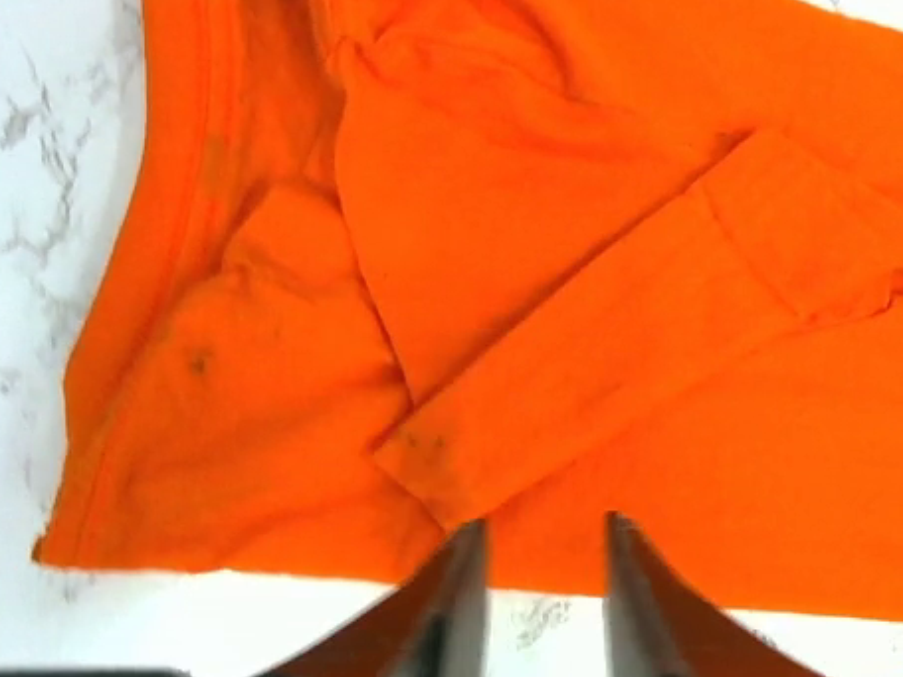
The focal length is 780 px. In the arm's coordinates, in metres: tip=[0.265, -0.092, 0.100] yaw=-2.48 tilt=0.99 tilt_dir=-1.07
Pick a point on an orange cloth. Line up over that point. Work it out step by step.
Orange cloth: pixel (533, 246)
Spot straight below the gripper: (480, 530)
Offset right in the image ~ 0.014 m
Offset up in the image ~ 0.085 m
Image right, in the arm's axes = (cos(yaw), sin(yaw)) = (cos(-2.48), sin(-2.48)) = (-0.789, -0.614)
Image up, in the arm's axes = (-sin(yaw), cos(yaw)) = (0.614, -0.789)
Move = offset right * image right + offset up * image up = 0.014 * (-0.789, -0.614) + 0.085 * (0.614, -0.789) = (0.041, -0.076) m
Target = tip + move = (0.265, -0.092) + (0.041, -0.076) = (0.306, -0.168) m
Distance to move = sqrt(0.041**2 + (-0.076)**2) = 0.086 m
Lined up to begin with (within 0.02 m)? 0.086 >= 0.02, so no
